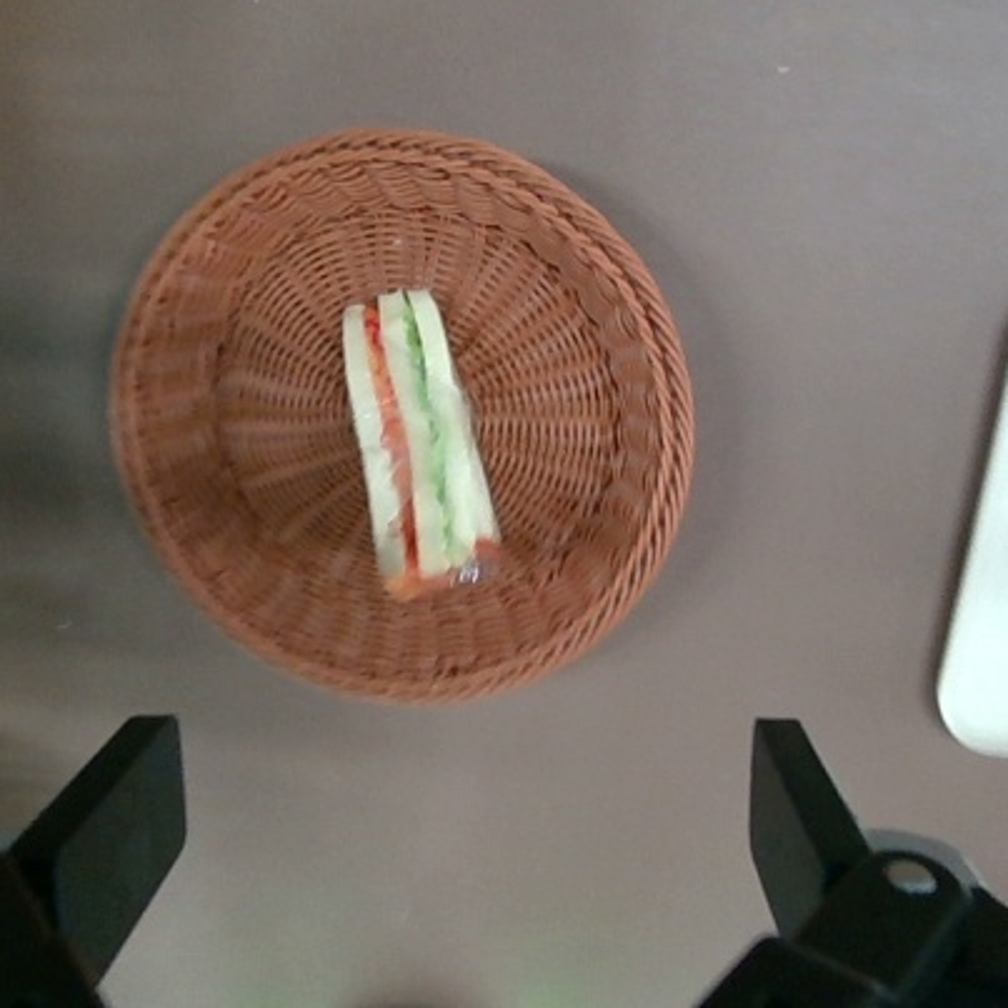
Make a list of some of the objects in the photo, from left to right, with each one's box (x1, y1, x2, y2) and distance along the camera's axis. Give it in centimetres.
brown wicker basket: [113, 130, 693, 700], 53.4 cm
wrapped sandwich: [343, 290, 498, 598], 43.8 cm

